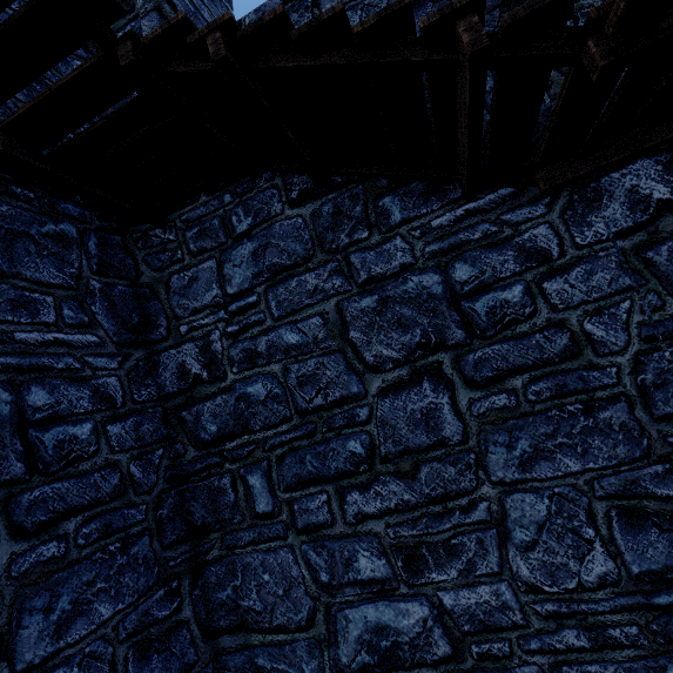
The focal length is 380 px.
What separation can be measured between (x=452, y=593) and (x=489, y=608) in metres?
0.30

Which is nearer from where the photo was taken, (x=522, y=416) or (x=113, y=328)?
(x=522, y=416)

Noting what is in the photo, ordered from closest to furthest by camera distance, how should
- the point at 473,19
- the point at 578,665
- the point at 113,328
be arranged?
the point at 473,19, the point at 578,665, the point at 113,328

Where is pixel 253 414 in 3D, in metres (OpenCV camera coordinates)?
(-0.88, 0.81, 4.02)

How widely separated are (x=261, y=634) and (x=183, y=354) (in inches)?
117

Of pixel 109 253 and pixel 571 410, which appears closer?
pixel 571 410

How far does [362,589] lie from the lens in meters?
3.55

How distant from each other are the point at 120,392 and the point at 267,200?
2.56m

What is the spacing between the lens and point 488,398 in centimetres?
329

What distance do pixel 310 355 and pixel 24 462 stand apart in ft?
8.02

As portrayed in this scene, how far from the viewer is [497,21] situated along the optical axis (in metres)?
3.44

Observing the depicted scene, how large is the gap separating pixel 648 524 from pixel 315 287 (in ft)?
11.2

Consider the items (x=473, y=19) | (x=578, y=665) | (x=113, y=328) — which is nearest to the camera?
(x=473, y=19)

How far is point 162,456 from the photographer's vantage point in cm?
408

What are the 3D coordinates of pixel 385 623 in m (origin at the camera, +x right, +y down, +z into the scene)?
(0.45, 2.58, 3.47)

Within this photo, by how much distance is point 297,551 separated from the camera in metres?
3.77

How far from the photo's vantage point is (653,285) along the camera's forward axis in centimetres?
295

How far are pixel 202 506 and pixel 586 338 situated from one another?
4.06 metres

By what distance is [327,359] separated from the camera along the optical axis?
3786mm

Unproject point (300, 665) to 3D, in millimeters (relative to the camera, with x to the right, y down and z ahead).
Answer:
(-346, 3141, 3700)

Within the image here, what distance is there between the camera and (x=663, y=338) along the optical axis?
291 centimetres

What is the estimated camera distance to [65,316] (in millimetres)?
3649

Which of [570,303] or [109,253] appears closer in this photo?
[570,303]
